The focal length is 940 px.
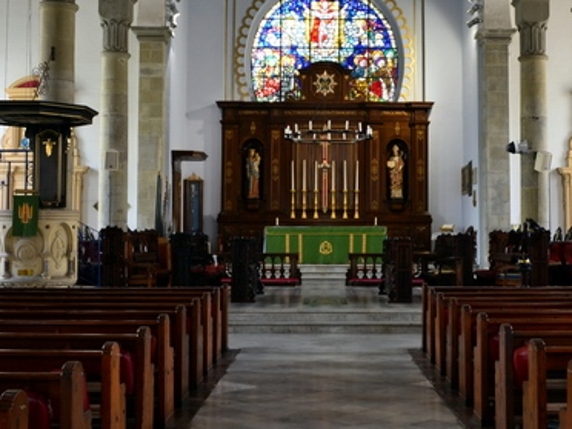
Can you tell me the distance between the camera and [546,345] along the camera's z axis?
5.04 meters

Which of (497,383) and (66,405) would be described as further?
(497,383)

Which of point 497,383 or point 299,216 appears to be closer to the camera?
point 497,383

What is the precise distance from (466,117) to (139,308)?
15.8 m

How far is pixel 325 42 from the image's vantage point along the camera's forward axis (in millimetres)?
23054

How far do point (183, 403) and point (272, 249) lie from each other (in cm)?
1186

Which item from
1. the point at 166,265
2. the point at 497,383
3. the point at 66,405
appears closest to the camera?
the point at 66,405

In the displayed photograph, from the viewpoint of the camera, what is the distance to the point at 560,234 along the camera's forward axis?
1622cm

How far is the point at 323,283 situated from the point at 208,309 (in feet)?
25.6

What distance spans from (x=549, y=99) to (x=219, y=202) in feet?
26.2

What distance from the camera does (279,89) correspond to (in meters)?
22.8

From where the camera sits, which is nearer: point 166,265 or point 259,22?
point 166,265

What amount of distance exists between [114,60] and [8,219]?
4.85 meters

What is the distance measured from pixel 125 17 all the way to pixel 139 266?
14.9 feet

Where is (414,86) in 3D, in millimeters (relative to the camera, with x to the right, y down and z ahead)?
(3113, -3093, 22600)

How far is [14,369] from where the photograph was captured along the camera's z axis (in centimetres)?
450

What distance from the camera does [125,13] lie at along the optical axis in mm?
15967

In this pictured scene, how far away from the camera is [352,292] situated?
16.9m

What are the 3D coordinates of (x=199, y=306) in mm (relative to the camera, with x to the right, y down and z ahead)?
(-726, 770, 7973)

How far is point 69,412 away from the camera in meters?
3.99

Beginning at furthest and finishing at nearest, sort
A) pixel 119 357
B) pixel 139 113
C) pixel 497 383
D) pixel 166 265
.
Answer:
pixel 139 113 > pixel 166 265 > pixel 497 383 > pixel 119 357

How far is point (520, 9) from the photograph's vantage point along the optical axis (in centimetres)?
1555

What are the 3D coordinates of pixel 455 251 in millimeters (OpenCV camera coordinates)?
(2761, 598, 15252)
